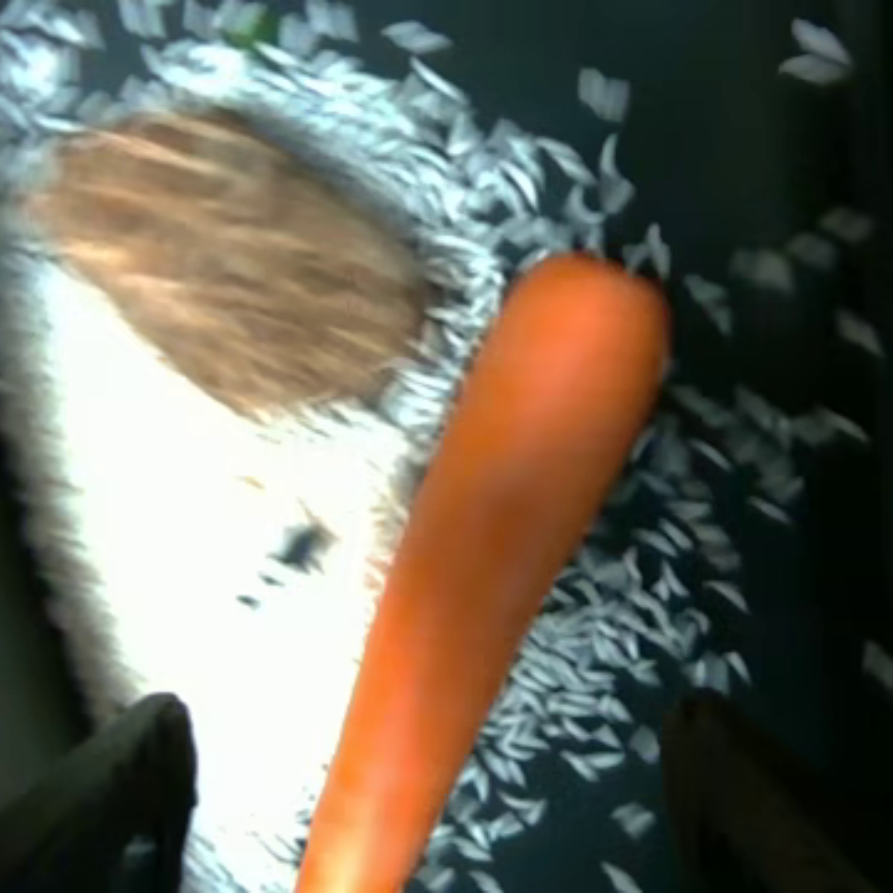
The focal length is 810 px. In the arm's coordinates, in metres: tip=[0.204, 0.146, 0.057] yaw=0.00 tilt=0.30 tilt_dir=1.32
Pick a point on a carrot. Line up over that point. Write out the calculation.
Carrot: pixel (427, 718)
Going straight down, the gripper lands at: (406, 614)
Gap right in the image: about 0.003 m
Gap up in the image: about -0.019 m
Image right, in the arm's axes = (cos(yaw), sin(yaw)) = (cos(0.00), sin(0.00)) = (1.000, 0.000)
Image up, in the arm's axes = (-sin(yaw), cos(yaw)) = (0.000, 1.000)
Move = gap right * image right + gap up * image up = 0.003 * (1.000, 0.000) + (-0.019) * (0.000, 1.000) = (0.003, -0.019) m
Goal = tip + move = (0.204, 0.146) + (0.003, -0.019) = (0.207, 0.127) m
Distance to move = sqrt(0.003^2 + (-0.019)^2) = 0.019 m
Lined up before moving (within 0.02 m)? 0.019 < 0.02, so yes
